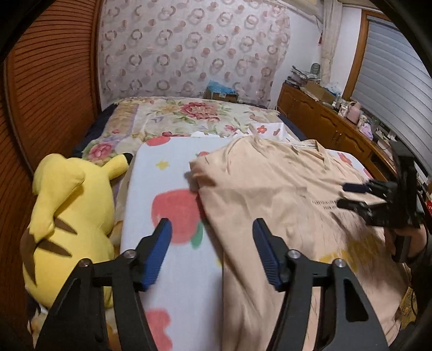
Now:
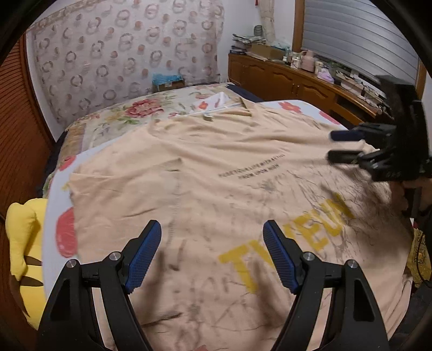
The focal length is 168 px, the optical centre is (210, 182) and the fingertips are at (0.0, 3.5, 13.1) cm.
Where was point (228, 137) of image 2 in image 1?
[312, 173]
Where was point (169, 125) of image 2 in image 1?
[268, 146]
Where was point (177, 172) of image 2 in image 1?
[287, 191]
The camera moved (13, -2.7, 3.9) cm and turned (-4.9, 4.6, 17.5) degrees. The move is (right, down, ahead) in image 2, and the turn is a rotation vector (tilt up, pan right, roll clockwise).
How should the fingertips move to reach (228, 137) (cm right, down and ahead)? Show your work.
Same point in image 1: (312, 173)
Lens distortion: too large to triangulate
Estimated depth ~ 25.4 cm
Right of the camera ~ 2.7 cm
Down from the camera ~ -7.1 cm
From the fingertips = (right, down, depth) - fingertips = (2.7, -7.1, 25.4) - (0.0, 3.5, 13.1) = (2.7, -10.6, 12.3) cm
Between the fingers? no
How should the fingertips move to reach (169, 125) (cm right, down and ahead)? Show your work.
Same point in image 1: (268, 146)
Lens distortion: too large to triangulate
Estimated depth ~ 27.2 cm
Right of the camera ~ -7.1 cm
Down from the camera ~ -9.9 cm
From the fingertips = (right, down, depth) - fingertips = (-7.1, -9.9, 27.2) - (0.0, 3.5, 13.1) = (-7.1, -13.4, 14.1) cm
Between the fingers? no
